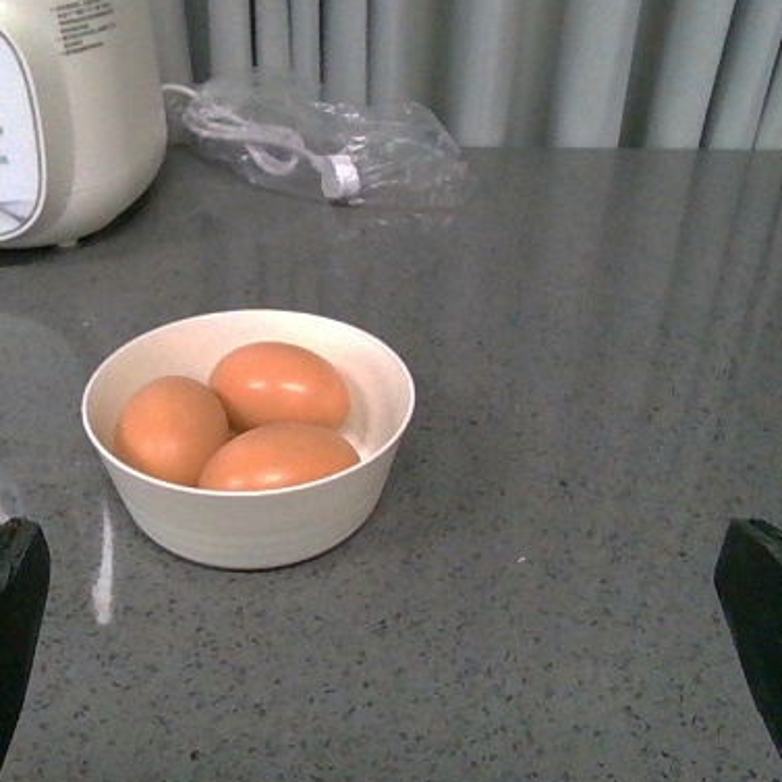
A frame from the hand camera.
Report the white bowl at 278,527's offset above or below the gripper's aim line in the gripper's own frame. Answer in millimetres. Down 108mm.
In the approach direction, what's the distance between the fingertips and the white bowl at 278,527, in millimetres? Roughly 123mm.
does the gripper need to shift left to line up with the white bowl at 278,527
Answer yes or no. Yes.
